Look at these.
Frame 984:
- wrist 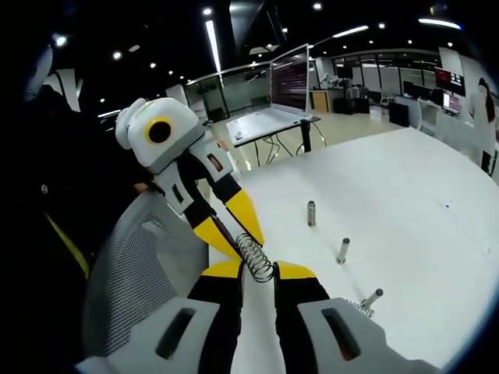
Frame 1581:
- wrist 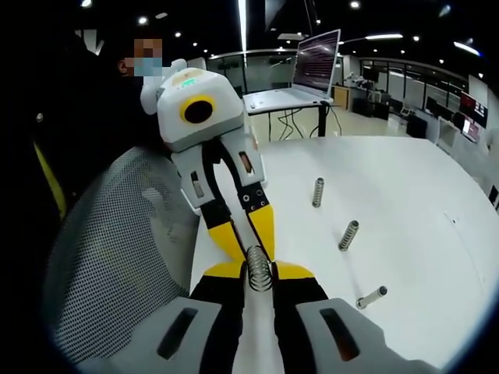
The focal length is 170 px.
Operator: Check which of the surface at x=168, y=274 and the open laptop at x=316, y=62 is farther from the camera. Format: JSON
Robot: {"value": "open laptop at x=316, y=62"}
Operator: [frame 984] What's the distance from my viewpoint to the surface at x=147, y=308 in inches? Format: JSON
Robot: {"value_in": 6}
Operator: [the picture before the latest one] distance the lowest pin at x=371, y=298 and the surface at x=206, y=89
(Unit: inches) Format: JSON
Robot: {"value_in": 251}
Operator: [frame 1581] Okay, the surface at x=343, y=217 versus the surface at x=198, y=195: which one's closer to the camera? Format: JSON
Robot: {"value": "surface at x=198, y=195"}
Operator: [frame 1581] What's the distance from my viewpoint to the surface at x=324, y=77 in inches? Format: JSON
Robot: {"value_in": 15}
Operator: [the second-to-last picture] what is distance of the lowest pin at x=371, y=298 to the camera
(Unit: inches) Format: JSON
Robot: {"value_in": 5}
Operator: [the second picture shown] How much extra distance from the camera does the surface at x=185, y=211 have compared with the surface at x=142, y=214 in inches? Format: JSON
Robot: {"value_in": 3}
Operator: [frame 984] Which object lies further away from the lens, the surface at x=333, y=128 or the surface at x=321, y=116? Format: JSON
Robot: {"value": "surface at x=321, y=116"}
